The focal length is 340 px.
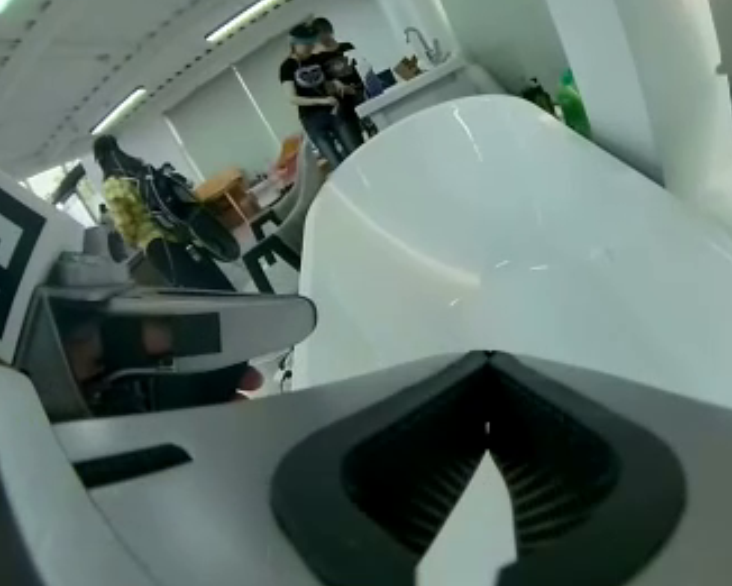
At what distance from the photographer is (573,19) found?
345 millimetres

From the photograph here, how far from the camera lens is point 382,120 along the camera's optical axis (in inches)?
48.80

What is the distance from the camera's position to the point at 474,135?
885mm

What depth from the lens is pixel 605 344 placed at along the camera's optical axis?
60.0 centimetres

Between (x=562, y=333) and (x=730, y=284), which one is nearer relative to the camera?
(x=730, y=284)

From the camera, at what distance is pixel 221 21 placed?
3.344m

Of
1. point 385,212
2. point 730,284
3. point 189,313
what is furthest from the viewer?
point 385,212

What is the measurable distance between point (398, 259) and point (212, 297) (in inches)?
35.13

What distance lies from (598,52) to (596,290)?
1.672ft

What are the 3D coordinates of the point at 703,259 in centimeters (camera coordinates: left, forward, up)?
(-36.6, 25.8, 1.2)

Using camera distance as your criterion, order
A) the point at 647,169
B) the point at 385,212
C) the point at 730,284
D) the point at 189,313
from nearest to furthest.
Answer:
the point at 189,313 < the point at 730,284 < the point at 647,169 < the point at 385,212

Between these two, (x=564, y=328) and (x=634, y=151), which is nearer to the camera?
(x=634, y=151)

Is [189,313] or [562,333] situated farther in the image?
[562,333]

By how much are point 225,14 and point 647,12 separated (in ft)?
15.146

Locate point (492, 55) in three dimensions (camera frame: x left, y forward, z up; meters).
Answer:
(-0.491, 1.145, 1.012)

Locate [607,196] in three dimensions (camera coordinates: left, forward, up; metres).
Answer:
(-0.395, 0.452, 0.146)

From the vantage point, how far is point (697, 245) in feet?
0.861

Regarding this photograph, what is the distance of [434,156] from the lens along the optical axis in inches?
38.58

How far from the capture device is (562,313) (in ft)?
2.445

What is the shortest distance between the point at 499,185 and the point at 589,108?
42.8cm

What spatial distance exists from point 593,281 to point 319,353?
22.79 inches

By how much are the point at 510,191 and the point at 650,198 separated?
568mm

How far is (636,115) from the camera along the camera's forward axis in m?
0.348
